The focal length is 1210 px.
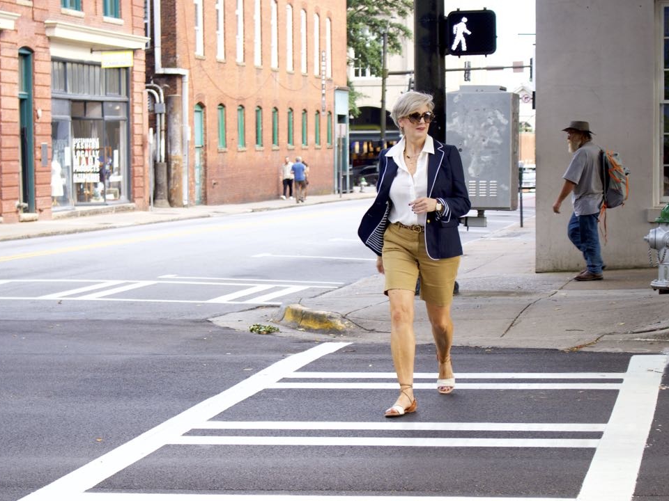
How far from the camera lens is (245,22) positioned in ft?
160

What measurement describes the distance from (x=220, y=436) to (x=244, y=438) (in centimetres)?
14

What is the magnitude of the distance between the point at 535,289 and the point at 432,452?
6.83 m

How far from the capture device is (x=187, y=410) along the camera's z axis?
23.9ft

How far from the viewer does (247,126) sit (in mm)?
48901

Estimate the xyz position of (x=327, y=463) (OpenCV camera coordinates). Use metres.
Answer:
(-0.04, 1.05, 5.95)

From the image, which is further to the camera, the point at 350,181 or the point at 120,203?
the point at 350,181

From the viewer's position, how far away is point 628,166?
45.6 feet

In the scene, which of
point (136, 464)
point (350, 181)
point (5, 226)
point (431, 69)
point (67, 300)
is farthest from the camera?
point (350, 181)

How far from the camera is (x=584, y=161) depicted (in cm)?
1280

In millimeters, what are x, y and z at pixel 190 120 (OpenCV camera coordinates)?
(-5101, -4631, 42697)

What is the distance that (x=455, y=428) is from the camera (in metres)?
6.69

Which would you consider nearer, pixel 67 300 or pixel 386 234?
pixel 386 234

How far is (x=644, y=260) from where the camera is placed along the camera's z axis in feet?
46.1

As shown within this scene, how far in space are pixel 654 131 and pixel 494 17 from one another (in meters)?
3.01

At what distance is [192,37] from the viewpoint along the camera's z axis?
4282cm

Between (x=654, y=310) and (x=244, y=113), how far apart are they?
39.4 metres

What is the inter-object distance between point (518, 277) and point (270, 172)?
125 ft

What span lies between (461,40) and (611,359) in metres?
4.15

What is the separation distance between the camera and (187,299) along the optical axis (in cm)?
1404

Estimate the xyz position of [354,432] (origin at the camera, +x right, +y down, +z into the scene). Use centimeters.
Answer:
(11, 101, 665)

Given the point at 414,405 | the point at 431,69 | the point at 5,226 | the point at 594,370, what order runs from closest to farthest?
the point at 414,405, the point at 594,370, the point at 431,69, the point at 5,226

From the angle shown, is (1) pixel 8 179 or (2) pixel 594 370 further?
(1) pixel 8 179
